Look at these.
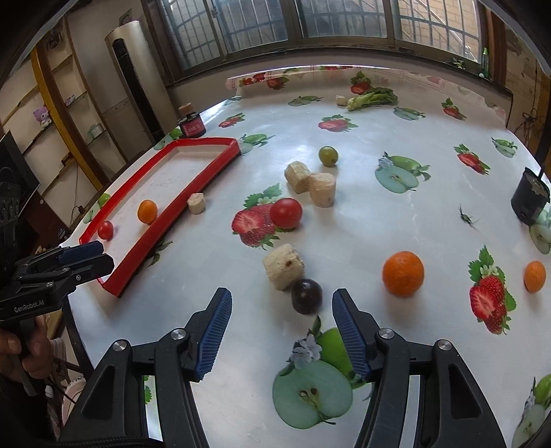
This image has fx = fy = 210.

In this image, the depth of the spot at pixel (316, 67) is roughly 0.449 m.
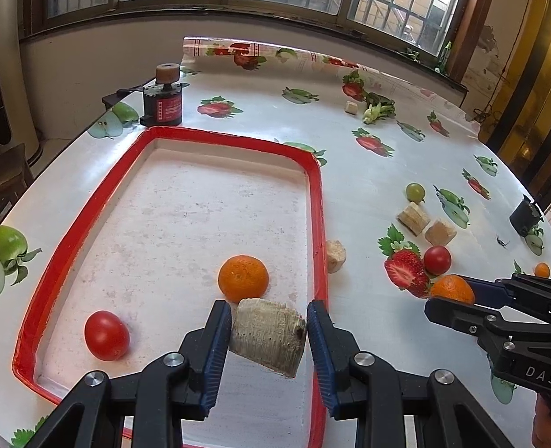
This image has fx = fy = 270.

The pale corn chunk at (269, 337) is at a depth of 0.102 m.
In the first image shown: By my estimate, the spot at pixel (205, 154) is 0.381 m from the camera.
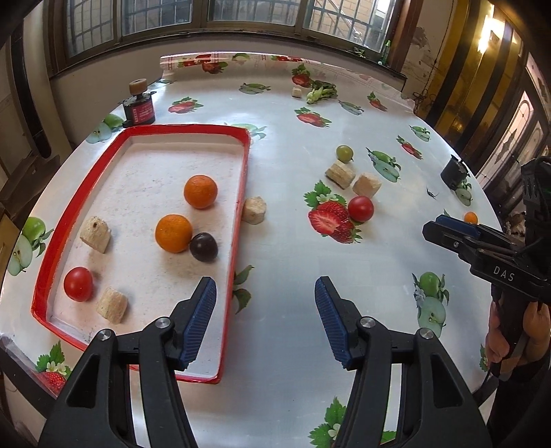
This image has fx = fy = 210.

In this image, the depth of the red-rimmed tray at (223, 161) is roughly 0.273 m.
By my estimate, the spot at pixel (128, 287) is 0.162 m from the camera.
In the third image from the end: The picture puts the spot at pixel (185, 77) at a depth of 1.534 m.
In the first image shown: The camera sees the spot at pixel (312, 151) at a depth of 0.310 m.
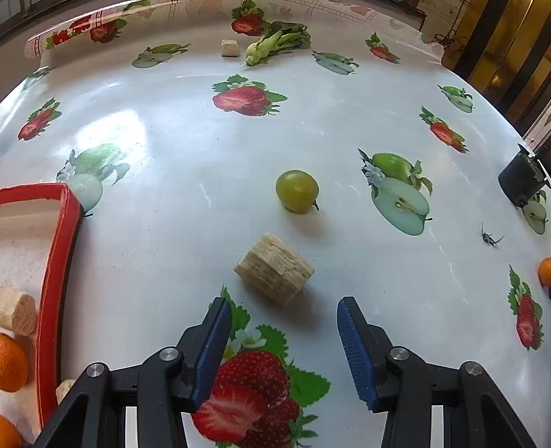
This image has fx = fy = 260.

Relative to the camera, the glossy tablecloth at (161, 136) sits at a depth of 0.202 m.
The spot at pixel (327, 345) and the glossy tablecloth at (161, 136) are 0.203 m apart.
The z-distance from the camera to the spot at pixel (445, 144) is 0.271 m.
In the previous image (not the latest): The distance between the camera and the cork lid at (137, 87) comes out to 0.257 m.
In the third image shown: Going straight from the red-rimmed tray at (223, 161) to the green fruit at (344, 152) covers 0.181 m.
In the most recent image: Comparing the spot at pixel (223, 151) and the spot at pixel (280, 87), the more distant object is the spot at pixel (280, 87).
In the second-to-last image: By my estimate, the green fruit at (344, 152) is 0.295 m from the camera.
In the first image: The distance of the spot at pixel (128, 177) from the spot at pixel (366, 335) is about 0.537 m.
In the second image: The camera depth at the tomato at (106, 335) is 0.133 m.
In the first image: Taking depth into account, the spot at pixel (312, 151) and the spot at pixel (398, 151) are 0.136 m apart.
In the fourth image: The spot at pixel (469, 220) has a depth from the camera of 0.203 m.
